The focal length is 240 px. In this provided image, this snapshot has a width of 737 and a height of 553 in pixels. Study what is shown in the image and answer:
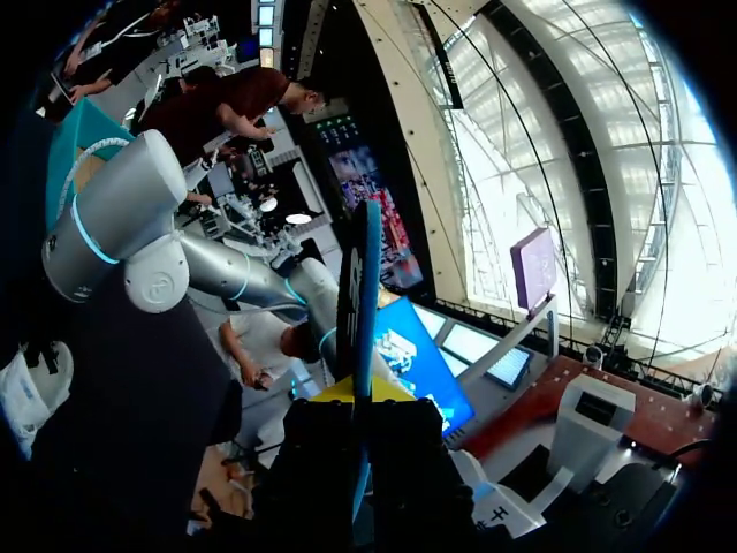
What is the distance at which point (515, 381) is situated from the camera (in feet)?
7.273

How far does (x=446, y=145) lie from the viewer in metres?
5.352

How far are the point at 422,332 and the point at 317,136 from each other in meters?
6.930

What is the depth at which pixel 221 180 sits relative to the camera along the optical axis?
1780 mm

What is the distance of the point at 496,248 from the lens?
5.139 meters

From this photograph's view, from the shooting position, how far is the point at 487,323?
4.678m

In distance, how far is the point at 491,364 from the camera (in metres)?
1.816

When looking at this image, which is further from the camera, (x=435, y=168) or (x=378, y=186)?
(x=378, y=186)

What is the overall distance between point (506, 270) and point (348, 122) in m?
6.120

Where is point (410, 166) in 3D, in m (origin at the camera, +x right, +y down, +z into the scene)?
(1.164, -3.045, 5.840)

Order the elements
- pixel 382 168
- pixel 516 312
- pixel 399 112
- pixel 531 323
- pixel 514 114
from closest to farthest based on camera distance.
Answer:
pixel 531 323, pixel 514 114, pixel 516 312, pixel 399 112, pixel 382 168

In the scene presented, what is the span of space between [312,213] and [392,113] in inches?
150.82

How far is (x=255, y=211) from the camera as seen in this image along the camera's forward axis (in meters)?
5.131

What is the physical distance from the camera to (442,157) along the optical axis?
566.5 cm

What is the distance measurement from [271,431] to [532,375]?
281.9cm

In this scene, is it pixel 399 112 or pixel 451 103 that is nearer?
pixel 451 103

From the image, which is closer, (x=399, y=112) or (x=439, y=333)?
(x=439, y=333)

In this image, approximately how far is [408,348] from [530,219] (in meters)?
4.267

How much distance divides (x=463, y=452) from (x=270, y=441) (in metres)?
1.938

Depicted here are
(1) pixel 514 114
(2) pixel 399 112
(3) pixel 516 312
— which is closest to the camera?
(1) pixel 514 114

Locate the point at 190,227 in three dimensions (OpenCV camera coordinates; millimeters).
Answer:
(-1800, -559, 1979)

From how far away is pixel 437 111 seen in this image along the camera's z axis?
196.15 inches

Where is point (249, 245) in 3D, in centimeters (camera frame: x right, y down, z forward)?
(-220.2, -68.1, 418.5)
